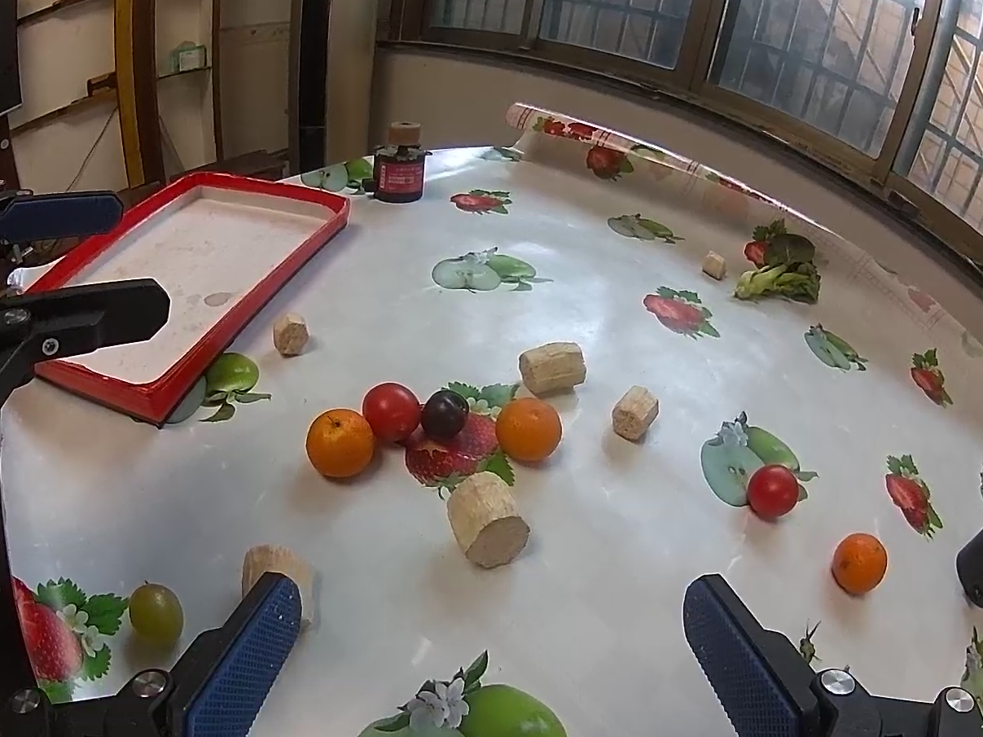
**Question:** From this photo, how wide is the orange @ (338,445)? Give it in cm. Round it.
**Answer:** 4 cm

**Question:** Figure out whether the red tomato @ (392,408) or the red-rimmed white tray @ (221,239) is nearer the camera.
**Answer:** the red tomato

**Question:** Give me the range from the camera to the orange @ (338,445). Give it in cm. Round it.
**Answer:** 24 cm

